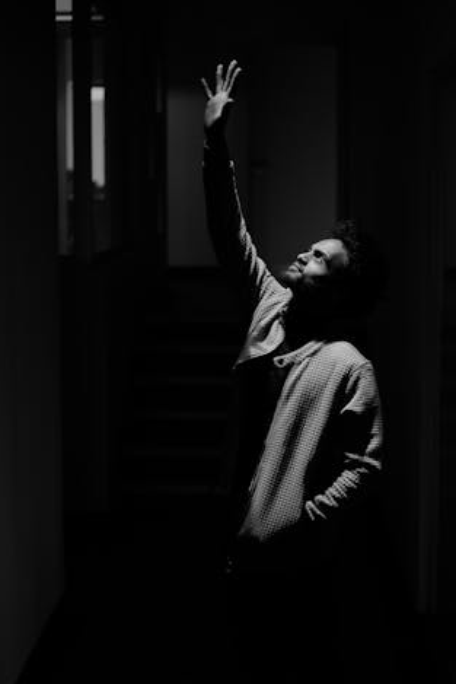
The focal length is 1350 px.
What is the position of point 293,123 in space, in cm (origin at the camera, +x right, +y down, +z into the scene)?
(69, -229, 1423)

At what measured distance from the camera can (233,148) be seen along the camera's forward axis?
46.5ft

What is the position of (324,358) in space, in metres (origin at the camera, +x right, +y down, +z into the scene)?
(0.23, 0.04, 3.20)

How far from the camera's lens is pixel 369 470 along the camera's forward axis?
3138mm

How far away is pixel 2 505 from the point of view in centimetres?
411

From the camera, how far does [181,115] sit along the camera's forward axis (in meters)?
14.2

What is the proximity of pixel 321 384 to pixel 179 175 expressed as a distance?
11368mm

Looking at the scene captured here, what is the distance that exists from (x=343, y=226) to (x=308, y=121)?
11.2m

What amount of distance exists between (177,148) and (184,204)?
606 millimetres

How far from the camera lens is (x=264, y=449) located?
126 inches

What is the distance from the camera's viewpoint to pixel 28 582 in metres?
4.61

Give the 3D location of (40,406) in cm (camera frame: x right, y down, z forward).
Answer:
(-67, 23, 485)

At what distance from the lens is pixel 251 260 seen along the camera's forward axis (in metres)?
3.44

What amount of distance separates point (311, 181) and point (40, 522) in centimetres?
980

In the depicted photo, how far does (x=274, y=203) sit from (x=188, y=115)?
1.27m

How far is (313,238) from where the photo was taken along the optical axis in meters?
14.4

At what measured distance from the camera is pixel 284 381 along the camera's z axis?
3.24m
